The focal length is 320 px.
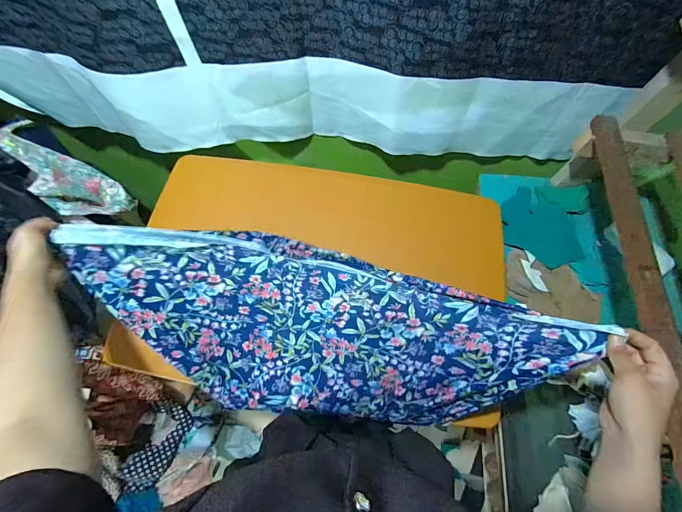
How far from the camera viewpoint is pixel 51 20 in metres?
0.571

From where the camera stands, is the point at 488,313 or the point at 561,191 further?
the point at 561,191

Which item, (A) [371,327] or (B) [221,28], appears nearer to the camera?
(A) [371,327]

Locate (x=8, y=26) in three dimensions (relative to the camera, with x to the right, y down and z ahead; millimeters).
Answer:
(-678, -468, 658)

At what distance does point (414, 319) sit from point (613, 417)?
9.69 inches

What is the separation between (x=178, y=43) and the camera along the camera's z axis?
620 millimetres

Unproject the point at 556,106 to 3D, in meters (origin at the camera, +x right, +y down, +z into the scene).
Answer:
(0.480, -0.332, 0.719)

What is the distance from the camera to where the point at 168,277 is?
529 mm

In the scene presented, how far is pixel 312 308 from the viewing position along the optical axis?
55.5 cm

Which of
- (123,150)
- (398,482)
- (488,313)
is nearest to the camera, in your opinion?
(398,482)

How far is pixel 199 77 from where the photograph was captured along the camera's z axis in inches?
27.39

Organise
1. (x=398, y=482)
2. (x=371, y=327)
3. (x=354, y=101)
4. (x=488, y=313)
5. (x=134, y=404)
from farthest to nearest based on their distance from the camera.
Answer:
1. (x=134, y=404)
2. (x=354, y=101)
3. (x=371, y=327)
4. (x=488, y=313)
5. (x=398, y=482)

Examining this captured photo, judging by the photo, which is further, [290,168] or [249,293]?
[290,168]

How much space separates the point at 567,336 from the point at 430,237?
0.972 ft

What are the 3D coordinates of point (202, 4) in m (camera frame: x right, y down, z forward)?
(-0.237, -0.431, 0.553)

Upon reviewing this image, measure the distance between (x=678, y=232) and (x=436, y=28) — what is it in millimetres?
771

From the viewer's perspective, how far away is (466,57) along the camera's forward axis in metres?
0.613

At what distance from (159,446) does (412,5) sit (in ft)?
4.483

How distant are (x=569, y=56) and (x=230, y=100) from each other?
0.698 meters

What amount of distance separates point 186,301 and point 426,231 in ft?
1.509

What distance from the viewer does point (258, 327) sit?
1.886 ft

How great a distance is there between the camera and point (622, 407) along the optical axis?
336 millimetres

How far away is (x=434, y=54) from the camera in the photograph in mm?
606
